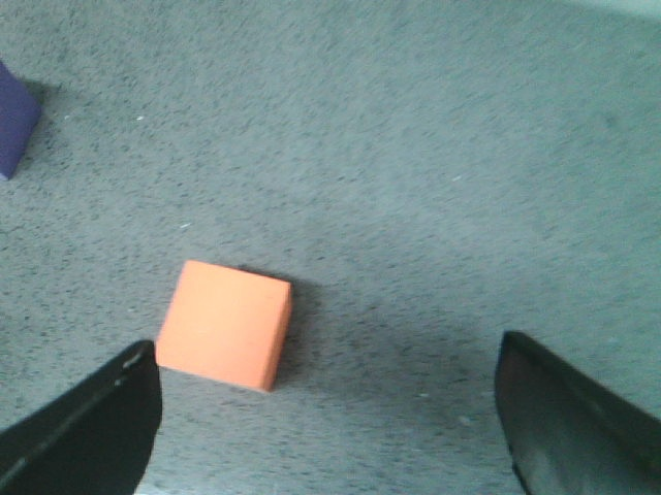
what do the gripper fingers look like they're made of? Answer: They look like a dark, matte rubber or plastic.
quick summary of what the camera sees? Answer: An orange block sits on a speckled grey-green surface between two dark gripper tips, with part of a purple object at the left edge.
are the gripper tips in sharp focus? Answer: No, the dark tips at the bottom corners look soft and blurry.
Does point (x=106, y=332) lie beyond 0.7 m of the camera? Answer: No.
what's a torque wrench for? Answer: It tightens a bolt or nut to a set torque.
